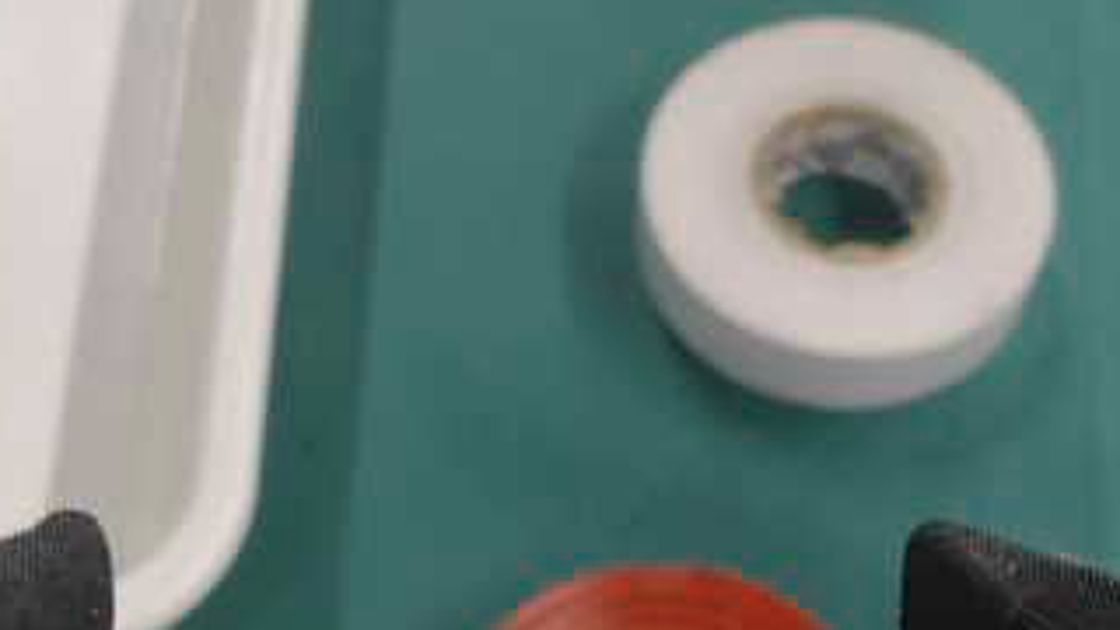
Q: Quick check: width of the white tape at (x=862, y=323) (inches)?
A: 3.0
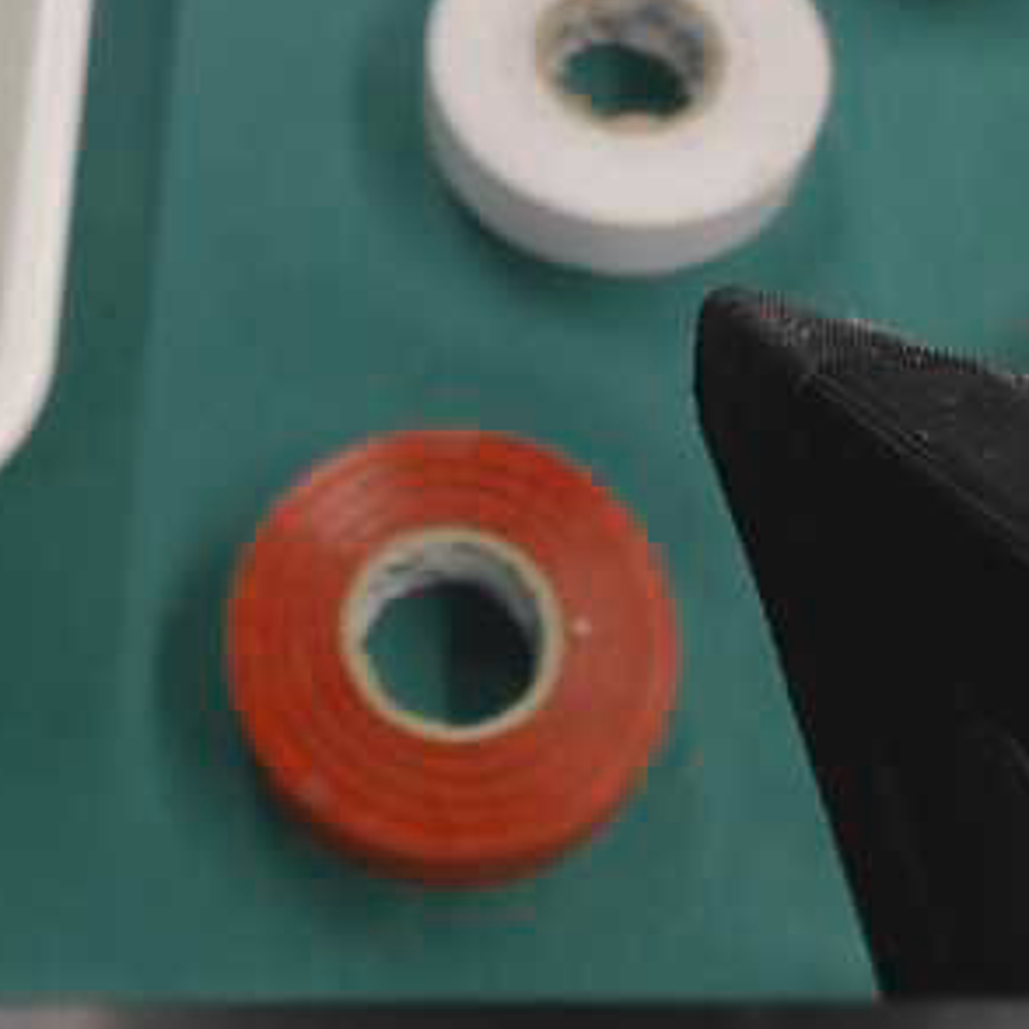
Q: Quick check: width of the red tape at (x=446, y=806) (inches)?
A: 2.9
